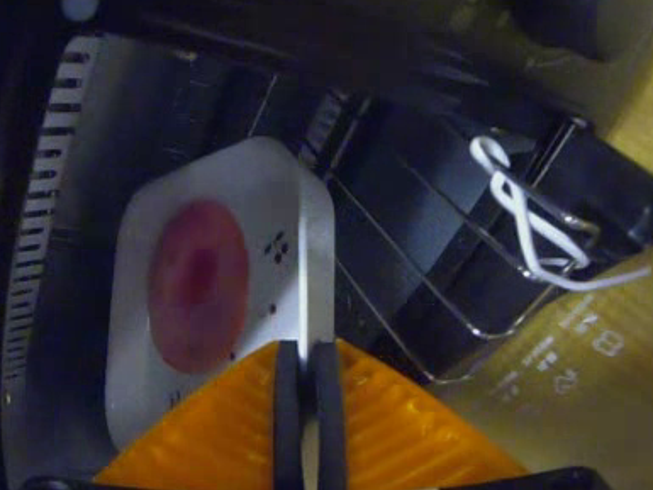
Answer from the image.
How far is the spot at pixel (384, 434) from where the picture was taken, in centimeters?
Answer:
10.9 cm.
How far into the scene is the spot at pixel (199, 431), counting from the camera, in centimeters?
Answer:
10.9 cm.
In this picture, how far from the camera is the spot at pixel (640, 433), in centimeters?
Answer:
16.8 cm.
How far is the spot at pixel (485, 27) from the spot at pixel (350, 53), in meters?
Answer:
0.031 m.
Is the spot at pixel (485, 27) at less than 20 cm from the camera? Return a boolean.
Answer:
True
